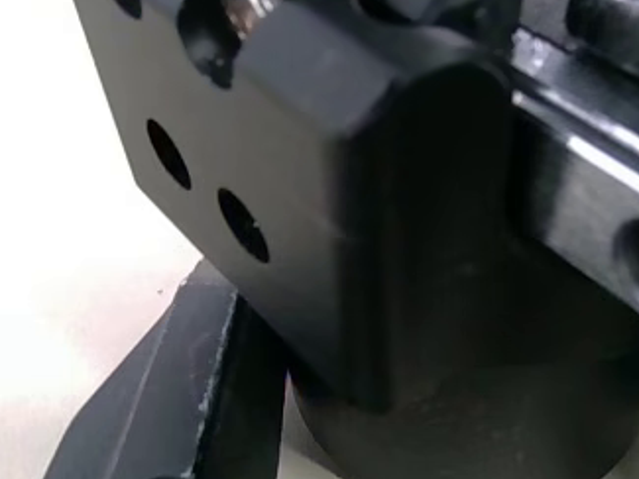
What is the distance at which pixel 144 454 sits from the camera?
0.200 ft

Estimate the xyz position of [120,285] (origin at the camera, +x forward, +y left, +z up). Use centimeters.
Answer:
(11.4, 2.8, -0.6)

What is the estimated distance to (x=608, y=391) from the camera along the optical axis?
7.2 cm

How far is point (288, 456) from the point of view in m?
0.092

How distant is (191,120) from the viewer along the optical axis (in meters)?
0.057

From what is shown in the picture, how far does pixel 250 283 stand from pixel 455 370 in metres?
0.017

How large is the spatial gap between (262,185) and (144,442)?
23 millimetres

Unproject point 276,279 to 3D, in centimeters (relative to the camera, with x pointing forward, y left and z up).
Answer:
(5.7, 0.3, -0.3)

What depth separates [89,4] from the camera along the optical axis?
0.063m

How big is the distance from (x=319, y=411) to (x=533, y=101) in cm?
4.4

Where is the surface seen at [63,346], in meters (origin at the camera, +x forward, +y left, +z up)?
(0.108, 0.034, -0.014)

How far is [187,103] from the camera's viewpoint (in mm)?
56

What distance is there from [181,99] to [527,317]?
30 mm

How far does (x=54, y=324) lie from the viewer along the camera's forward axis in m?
0.110

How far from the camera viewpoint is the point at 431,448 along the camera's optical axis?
0.247 ft

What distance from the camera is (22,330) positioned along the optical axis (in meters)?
0.110
